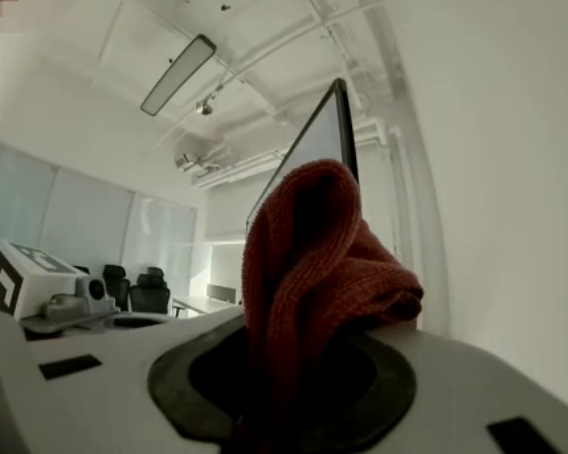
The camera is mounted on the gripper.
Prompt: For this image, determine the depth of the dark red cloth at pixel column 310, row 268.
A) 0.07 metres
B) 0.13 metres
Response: A)

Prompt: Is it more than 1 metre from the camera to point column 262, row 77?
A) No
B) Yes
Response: B)

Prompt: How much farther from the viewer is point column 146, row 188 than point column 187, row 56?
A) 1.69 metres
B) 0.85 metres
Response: A)

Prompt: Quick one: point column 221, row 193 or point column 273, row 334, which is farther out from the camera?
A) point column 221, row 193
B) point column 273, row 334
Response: A)

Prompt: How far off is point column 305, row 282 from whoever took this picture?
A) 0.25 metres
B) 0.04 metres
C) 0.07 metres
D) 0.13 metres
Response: C)

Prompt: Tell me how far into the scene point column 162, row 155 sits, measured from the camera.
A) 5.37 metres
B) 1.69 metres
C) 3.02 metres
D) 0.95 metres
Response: C)

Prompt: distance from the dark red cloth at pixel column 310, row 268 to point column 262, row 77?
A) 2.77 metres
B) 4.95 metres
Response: A)

